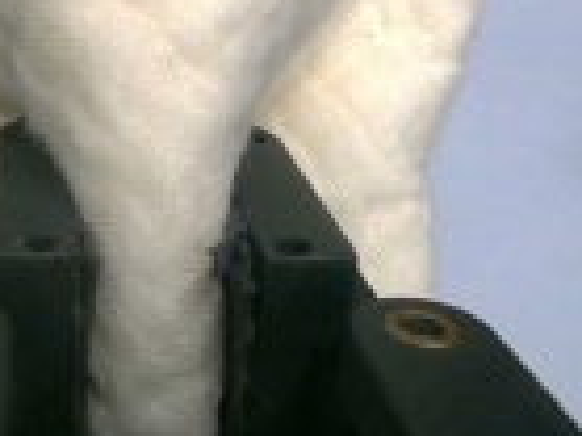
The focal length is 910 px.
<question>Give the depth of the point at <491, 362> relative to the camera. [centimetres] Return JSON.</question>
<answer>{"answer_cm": 8}</answer>
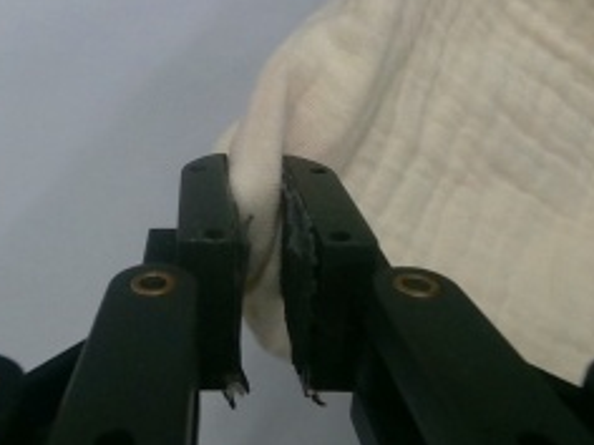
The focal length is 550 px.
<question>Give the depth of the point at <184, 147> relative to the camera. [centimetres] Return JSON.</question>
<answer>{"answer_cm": 21}</answer>
